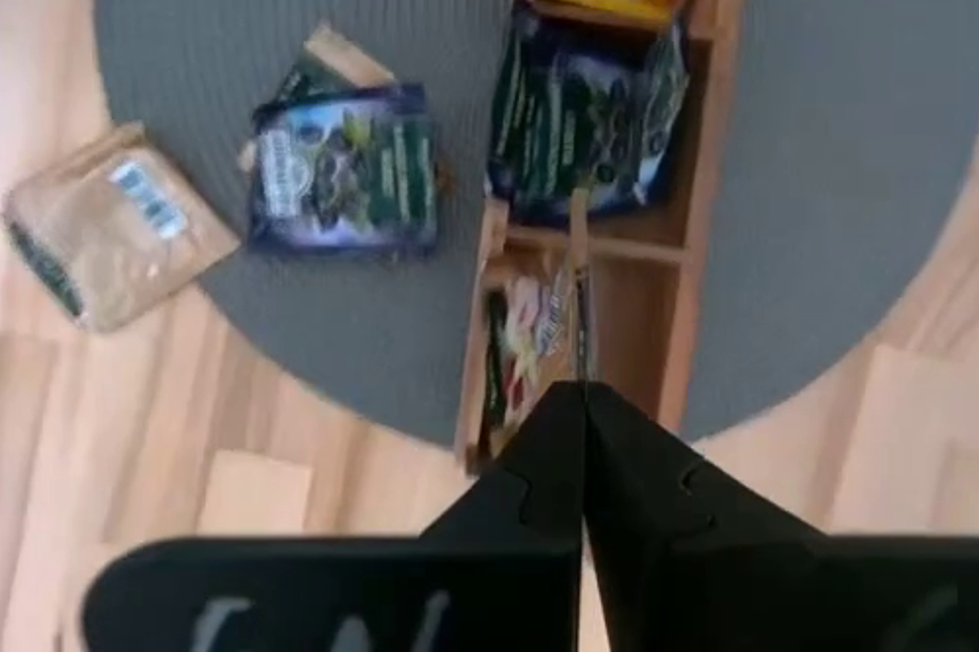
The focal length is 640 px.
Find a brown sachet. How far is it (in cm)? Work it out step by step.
Location: (116, 232)
Edge pixels: (66, 162), (164, 296)
Apparent size = √((164 − 66)² + (296 − 162)²) = 166 px
Actual size ≈ 6.2 cm
Distance = focal length × actual size ÷ apparent size = 640 × 6.2 ÷ 166 = 23.9 cm
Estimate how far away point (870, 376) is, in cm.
28.2
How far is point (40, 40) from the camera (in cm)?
24.7
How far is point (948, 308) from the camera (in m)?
0.28
